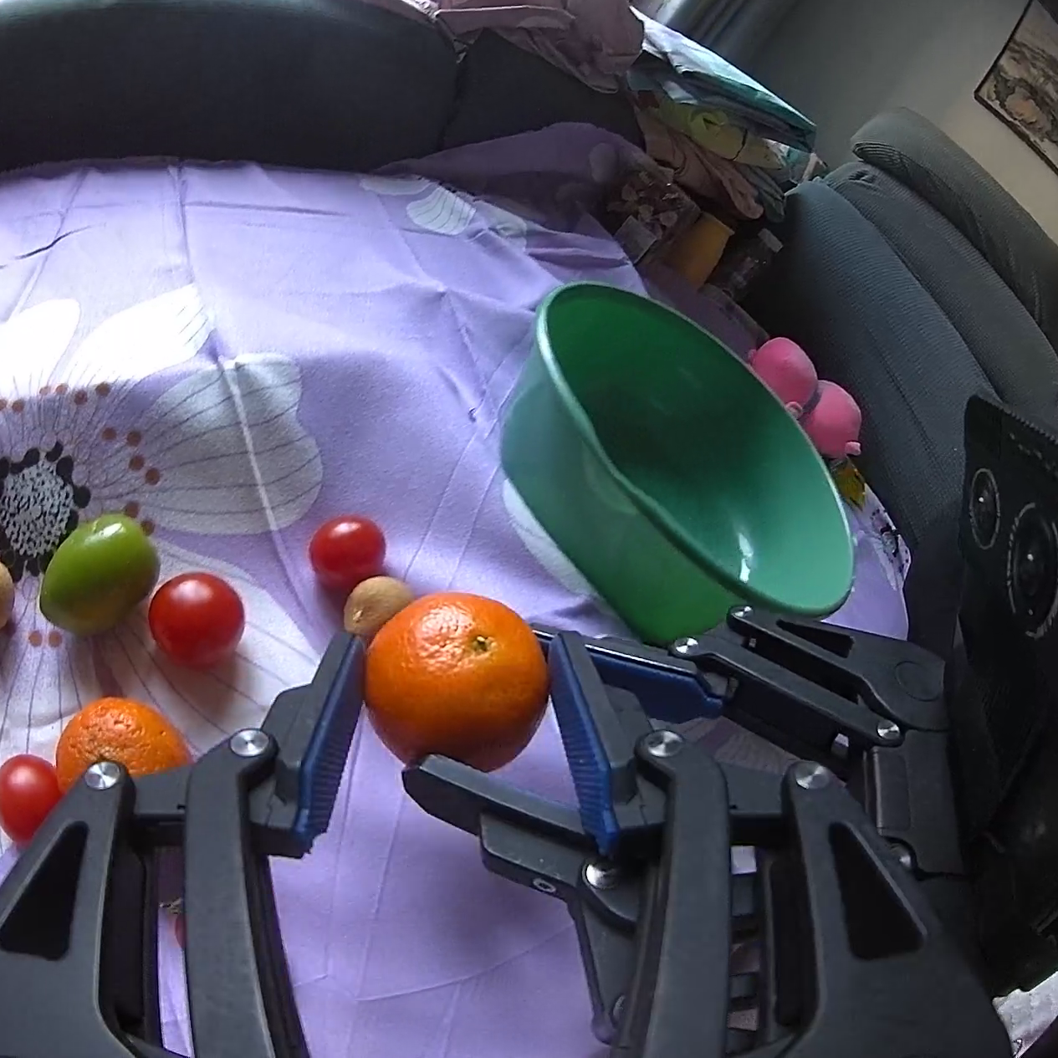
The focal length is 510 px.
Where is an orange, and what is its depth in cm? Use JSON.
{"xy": [454, 671], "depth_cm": 10.5}
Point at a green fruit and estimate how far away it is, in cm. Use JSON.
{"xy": [106, 564], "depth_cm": 13.0}
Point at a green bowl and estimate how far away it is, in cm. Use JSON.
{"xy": [650, 452], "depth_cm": 31.4}
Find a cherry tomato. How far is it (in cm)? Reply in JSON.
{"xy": [194, 610], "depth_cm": 13.8}
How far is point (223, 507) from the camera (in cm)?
17.7
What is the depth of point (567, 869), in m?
0.074
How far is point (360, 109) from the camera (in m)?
0.396
